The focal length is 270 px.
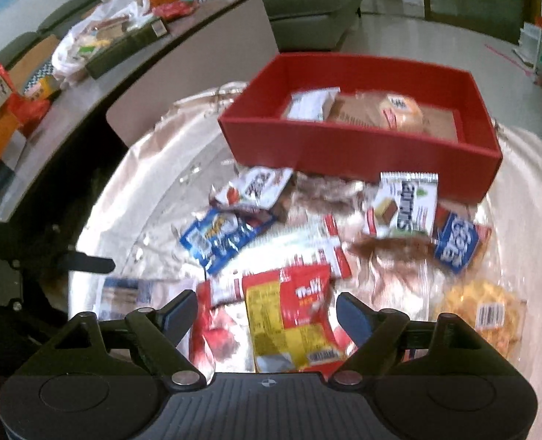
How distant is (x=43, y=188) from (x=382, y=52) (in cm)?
124.7

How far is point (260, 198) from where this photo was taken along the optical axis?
26.9 cm

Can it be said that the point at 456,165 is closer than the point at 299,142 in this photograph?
Yes

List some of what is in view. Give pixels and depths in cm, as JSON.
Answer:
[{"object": "yellow snack bag", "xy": [483, 315], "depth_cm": 14.1}, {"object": "white wafer packet", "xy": [407, 205], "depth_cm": 20.7}, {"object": "sofa", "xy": [317, 14], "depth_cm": 68.5}, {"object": "wrapped bun", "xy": [401, 111], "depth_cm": 26.3}, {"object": "grey counter", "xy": [85, 90], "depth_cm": 42.1}, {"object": "red box", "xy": [357, 151], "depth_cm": 24.0}]

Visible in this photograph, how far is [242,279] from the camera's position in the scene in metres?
0.239

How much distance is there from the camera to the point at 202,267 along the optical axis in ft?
0.879

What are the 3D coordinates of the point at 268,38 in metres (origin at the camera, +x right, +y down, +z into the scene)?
(-0.007, -0.538, 0.684)

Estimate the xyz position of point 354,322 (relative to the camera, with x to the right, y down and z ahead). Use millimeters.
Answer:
(35, 42, 104)

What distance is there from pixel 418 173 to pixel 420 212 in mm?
52

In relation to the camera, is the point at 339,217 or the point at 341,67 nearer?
the point at 339,217

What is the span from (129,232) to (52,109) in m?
0.511

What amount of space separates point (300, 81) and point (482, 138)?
0.276 m

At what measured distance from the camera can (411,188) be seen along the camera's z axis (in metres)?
0.220

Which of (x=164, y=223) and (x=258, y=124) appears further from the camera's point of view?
(x=164, y=223)

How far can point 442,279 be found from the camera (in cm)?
20.1

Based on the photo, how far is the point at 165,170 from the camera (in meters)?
0.370

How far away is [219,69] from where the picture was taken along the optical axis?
549mm

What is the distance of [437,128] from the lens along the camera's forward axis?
294 millimetres
